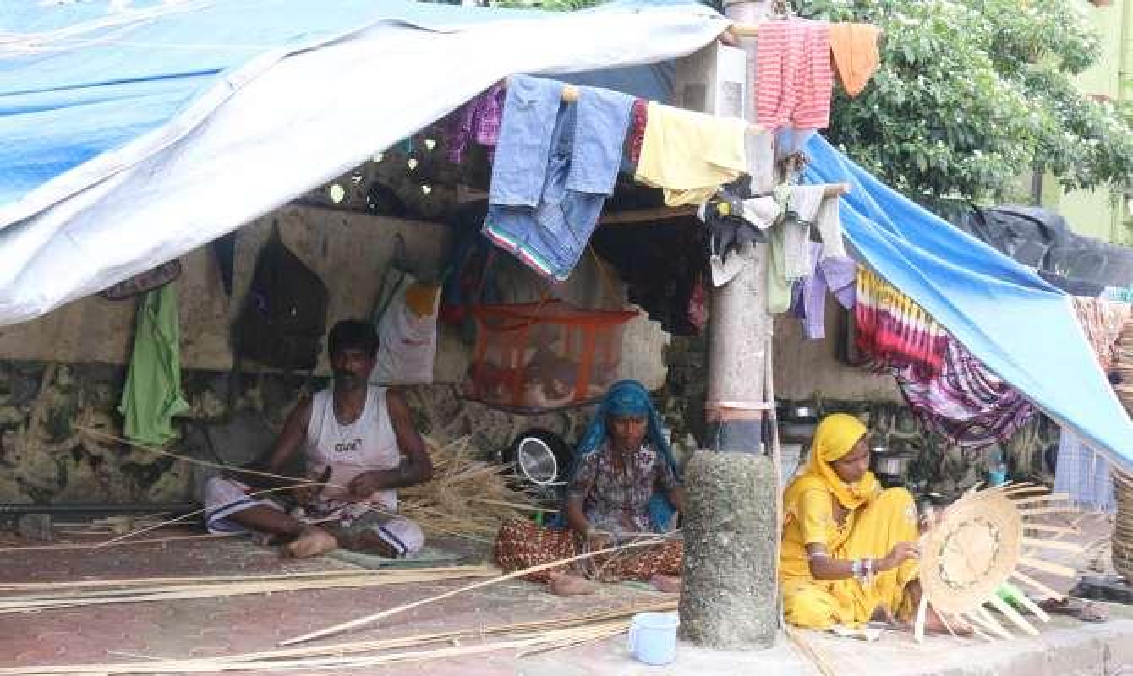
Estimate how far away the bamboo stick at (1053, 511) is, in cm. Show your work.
Opposite edges: (1020, 513), (1078, 508)
True size ~ 26.2 cm
Size in pixels = sqrt((1078 - 1020)**2 + (513 - 508)**2) = 58 px
Focal length ~ 1360 px
Depth = focal length * true size / size in pixels = 1360 * 26.2 / 58 = 614.3 cm
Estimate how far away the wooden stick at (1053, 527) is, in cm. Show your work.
Opposite edges: (1023, 524), (1079, 530)
True size ~ 26.5 cm
Size in pixels = sqrt((1079 - 1023)**2 + (530 - 524)**2) = 56 px
Depth = focal length * true size / size in pixels = 1360 * 26.5 / 56 = 643.6 cm
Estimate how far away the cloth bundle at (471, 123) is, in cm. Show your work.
Opposite edges: (503, 82), (449, 161)
True size ~ 34.7 cm
Size in pixels = sqrt((503 - 449)**2 + (161 - 82)**2) = 96 px
Depth = focal length * true size / size in pixels = 1360 * 34.7 / 96 = 491.6 cm
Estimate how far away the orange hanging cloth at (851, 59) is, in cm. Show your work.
Opposite edges: (854, 22), (854, 96)
True size ~ 29.0 cm
Size in pixels = 96 - 22 = 74 px
Depth = focal length * true size / size in pixels = 1360 * 29.0 / 74 = 533.0 cm
